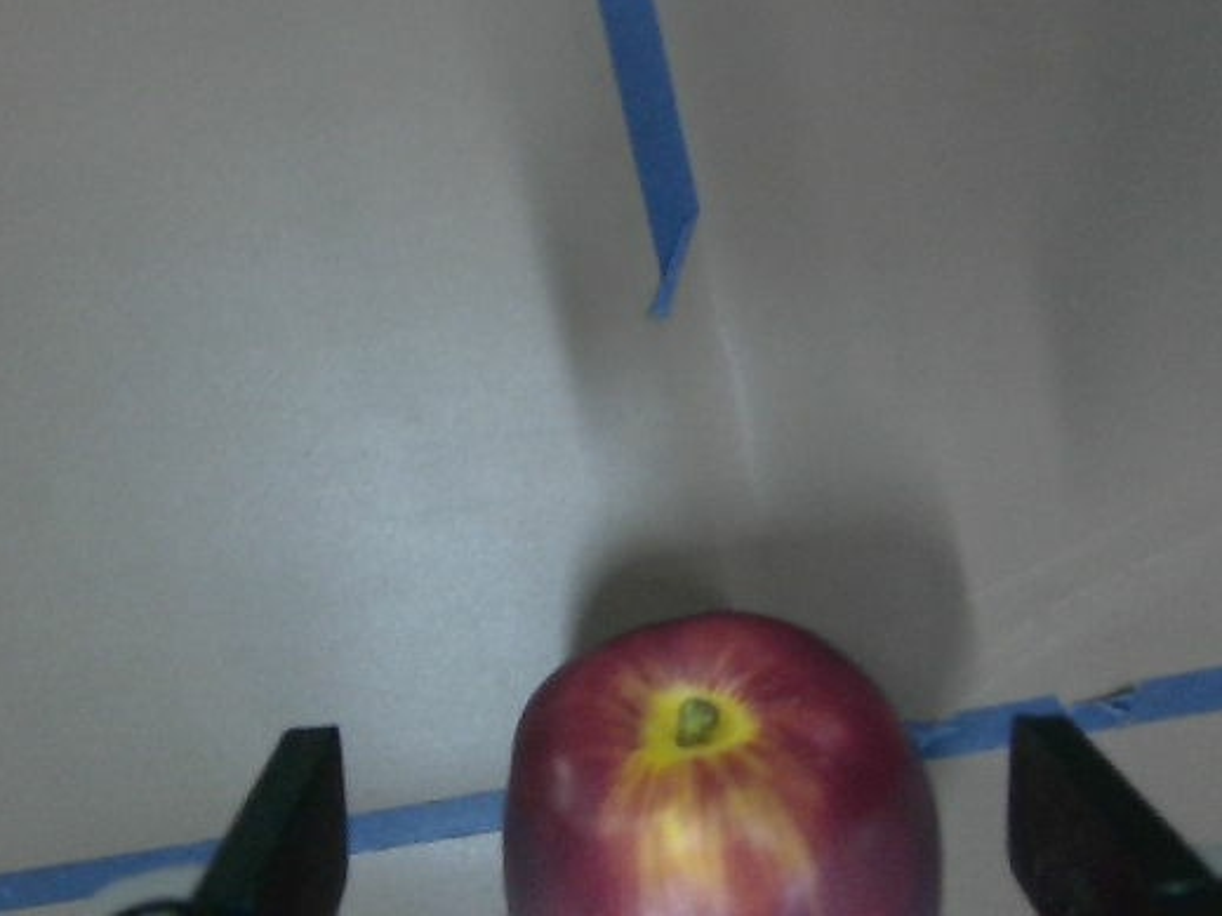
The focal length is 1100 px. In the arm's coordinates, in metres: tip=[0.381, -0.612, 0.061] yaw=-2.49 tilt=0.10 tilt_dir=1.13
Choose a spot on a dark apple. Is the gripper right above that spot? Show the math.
Dark apple: pixel (712, 764)
Where the gripper would land: (673, 631)
Gap right in the picture ~ 0.006 m
Gap up in the picture ~ -0.013 m
Picture right, in the arm's axes = (cos(yaw), sin(yaw)) = (cos(-2.49), sin(-2.49)) = (-0.795, -0.606)
Picture up, in the arm's axes = (-sin(yaw), cos(yaw)) = (0.606, -0.795)
Move = gap right * picture right + gap up * picture up = 0.006 * (-0.795, -0.606) + (-0.013) * (0.606, -0.795) = (-0.013, 0.007) m
Goal = tip + move = (0.381, -0.612) + (-0.013, 0.007) = (0.368, -0.605) m
Length of the move = sqrt((-0.013)**2 + 0.007**2) = 0.015 m
Lined up (within 0.02 m)? 0.015 < 0.02, so yes
